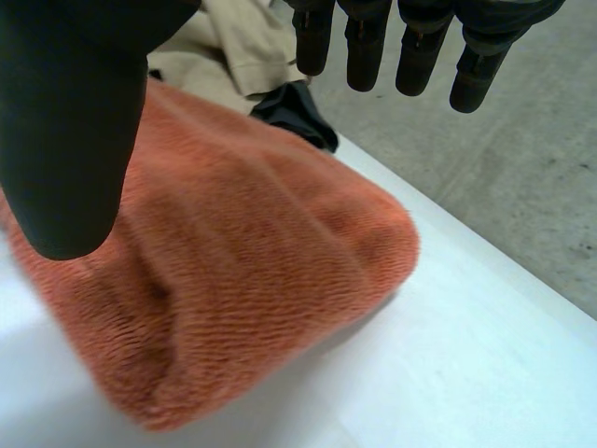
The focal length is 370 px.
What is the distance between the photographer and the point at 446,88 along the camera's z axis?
635 mm

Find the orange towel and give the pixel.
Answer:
[243,272]
